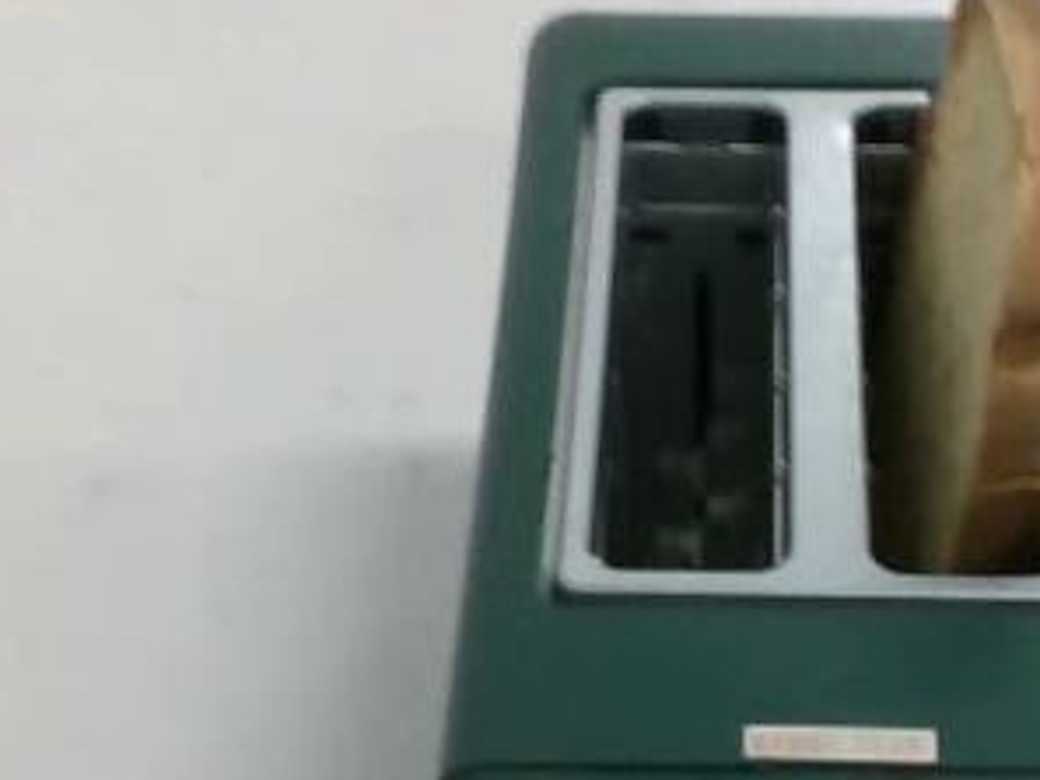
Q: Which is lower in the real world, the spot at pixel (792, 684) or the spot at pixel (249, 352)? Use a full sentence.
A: Of the spot at pixel (792, 684) and the spot at pixel (249, 352), the spot at pixel (249, 352) is lower.
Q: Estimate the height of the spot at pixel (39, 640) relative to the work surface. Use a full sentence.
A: Measured up from the work surface, the spot at pixel (39, 640) is at 0.000 metres.
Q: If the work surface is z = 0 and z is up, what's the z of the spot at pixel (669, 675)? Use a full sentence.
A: Measured up from the work surface, the spot at pixel (669, 675) is at 0.155 metres.
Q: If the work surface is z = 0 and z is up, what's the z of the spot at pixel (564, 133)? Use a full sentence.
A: Relative to the work surface, the height of the spot at pixel (564, 133) is 0.156 metres.
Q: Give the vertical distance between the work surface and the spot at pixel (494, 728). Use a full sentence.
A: The spot at pixel (494, 728) is 0.154 metres above the work surface.
